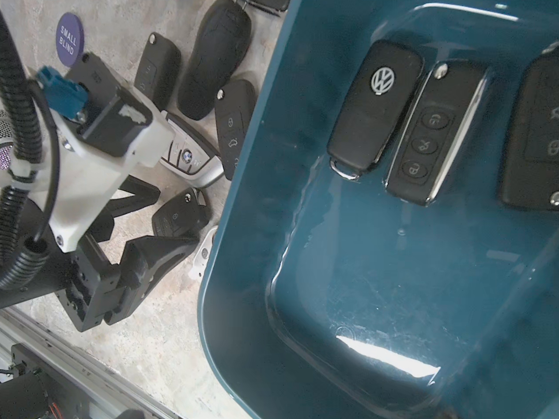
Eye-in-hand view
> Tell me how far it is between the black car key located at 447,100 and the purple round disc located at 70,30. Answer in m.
0.40 m
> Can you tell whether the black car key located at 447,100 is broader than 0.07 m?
nope
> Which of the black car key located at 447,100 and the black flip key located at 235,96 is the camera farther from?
I'd go with the black flip key.
